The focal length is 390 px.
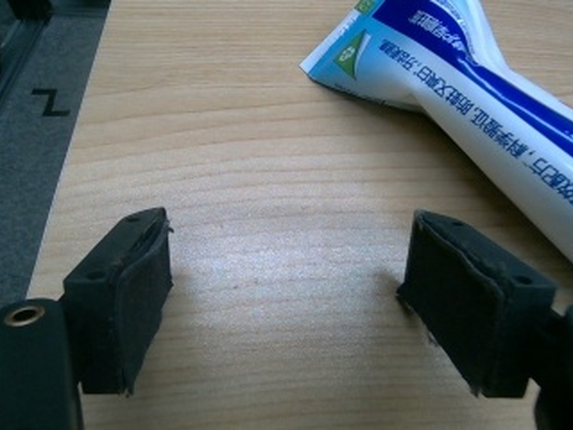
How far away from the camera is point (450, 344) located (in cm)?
8.1

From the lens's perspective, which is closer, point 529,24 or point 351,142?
point 351,142

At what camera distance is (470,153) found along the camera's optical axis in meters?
0.11

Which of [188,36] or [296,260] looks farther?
[188,36]

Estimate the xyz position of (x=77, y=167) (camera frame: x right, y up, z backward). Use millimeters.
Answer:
(-67, 15, -120)

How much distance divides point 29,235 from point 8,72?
1.688 ft

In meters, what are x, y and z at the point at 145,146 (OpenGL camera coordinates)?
(-0.047, 0.023, -0.126)

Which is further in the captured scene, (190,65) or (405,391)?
(190,65)

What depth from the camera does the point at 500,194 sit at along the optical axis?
0.420 feet

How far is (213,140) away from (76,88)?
1.03 meters

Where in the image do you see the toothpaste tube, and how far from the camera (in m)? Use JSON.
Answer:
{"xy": [500, 117], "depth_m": 0.097}

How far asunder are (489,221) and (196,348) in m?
0.09

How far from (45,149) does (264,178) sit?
36.69 inches

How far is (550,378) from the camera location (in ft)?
0.22

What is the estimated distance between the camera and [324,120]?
0.14 m

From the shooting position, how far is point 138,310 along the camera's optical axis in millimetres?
69

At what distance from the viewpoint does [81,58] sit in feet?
3.37

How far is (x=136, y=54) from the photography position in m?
0.15
